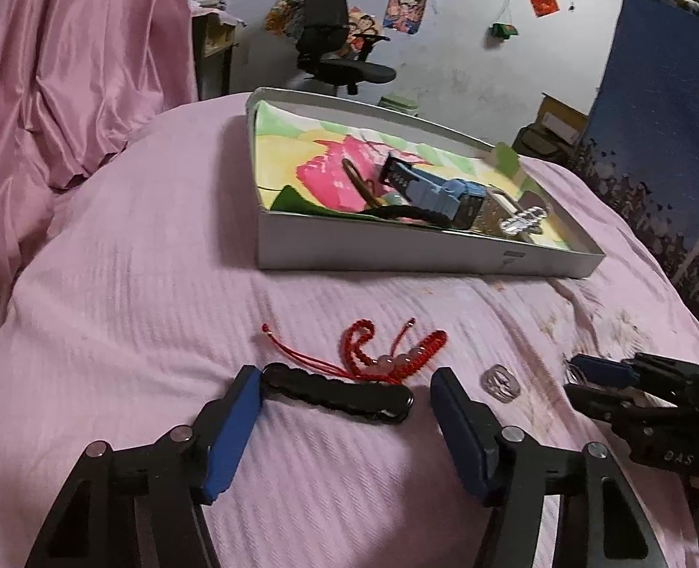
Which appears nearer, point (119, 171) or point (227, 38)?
point (119, 171)

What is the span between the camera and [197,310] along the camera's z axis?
0.12 m

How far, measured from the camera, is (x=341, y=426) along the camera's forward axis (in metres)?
0.10

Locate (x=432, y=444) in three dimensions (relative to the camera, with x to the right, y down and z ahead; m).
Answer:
(0.029, 0.056, 0.097)

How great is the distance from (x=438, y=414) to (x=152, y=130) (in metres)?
0.38

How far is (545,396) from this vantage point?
13.0 cm

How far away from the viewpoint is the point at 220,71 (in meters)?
1.44

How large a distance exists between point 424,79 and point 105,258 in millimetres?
2272

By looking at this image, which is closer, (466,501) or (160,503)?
(160,503)

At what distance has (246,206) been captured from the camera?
17.6 centimetres

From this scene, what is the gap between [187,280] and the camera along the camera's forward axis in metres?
0.13

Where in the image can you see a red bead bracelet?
(393,355)

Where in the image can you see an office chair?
(325, 11)

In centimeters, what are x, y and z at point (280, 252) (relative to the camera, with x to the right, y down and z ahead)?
(-3.1, -1.4, 14.2)

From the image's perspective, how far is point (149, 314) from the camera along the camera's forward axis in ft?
0.36

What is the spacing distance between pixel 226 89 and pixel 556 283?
198.2 cm

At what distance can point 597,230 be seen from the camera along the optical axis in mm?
374

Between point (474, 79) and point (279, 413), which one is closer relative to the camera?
point (279, 413)

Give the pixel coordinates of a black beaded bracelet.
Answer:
[337,396]

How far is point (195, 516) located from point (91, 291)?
0.12 meters
